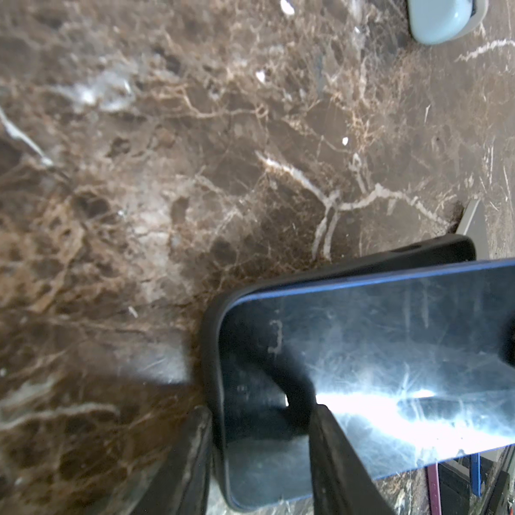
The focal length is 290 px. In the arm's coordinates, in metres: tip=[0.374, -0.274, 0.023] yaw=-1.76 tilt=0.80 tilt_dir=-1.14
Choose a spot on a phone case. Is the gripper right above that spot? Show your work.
Phone case: pixel (213, 339)
Going straight down, the gripper lands at: (257, 424)
Error right in the image ≈ -0.014 m
Error up in the image ≈ 0.028 m
Image right, in the arm's axes = (cos(yaw), sin(yaw)) = (cos(-1.76), sin(-1.76)) = (-0.188, -0.982)
Image up, in the arm's axes = (-sin(yaw), cos(yaw)) = (0.982, -0.188)
Move = error right * image right + error up * image up = -0.014 * (-0.188, -0.982) + 0.028 * (0.982, -0.188) = (0.030, 0.008) m
Target = tip + move = (0.374, -0.274) + (0.030, 0.008) = (0.404, -0.266) m
Length of the move = sqrt(0.030^2 + 0.008^2) = 0.031 m
Lined up (within 0.02 m)? 0.031 >= 0.02, so no
